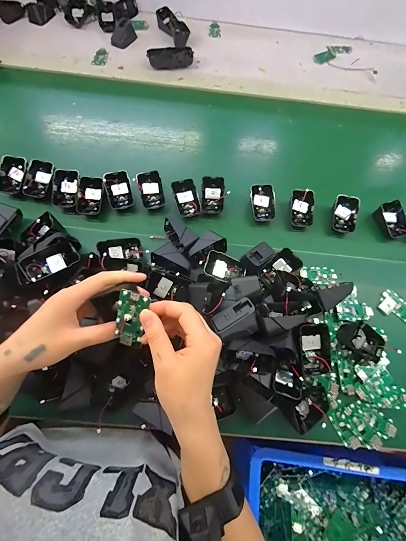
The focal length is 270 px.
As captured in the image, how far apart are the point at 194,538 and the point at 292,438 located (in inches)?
8.44

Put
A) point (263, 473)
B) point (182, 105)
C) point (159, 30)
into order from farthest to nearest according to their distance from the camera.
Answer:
1. point (159, 30)
2. point (182, 105)
3. point (263, 473)

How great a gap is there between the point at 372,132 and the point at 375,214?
0.784ft

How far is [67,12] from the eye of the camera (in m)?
0.70

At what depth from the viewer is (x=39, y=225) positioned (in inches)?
18.25

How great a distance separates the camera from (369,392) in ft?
1.36

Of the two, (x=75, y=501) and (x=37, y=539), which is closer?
(x=37, y=539)

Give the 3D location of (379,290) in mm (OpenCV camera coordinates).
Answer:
(311, 34, 465)

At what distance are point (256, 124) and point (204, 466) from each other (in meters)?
0.66

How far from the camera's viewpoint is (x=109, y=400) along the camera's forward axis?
409mm

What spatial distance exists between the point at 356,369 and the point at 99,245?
454 mm

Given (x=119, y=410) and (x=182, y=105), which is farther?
(x=182, y=105)

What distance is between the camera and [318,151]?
2.004 feet

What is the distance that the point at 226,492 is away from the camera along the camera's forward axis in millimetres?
284

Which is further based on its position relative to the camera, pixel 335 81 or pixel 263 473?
pixel 335 81

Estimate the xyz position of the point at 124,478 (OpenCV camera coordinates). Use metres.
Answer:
(-0.071, 0.191, 0.266)

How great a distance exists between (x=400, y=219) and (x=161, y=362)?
20.48 inches

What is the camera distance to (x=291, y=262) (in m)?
0.45

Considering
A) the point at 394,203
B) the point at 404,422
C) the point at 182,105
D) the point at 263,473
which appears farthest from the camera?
the point at 182,105

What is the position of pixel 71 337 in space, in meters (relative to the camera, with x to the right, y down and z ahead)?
(-0.132, 0.066, 0.287)

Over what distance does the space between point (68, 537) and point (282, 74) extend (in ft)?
2.94

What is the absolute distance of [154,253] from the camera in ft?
1.44

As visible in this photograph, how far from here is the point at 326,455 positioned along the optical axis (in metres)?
0.50
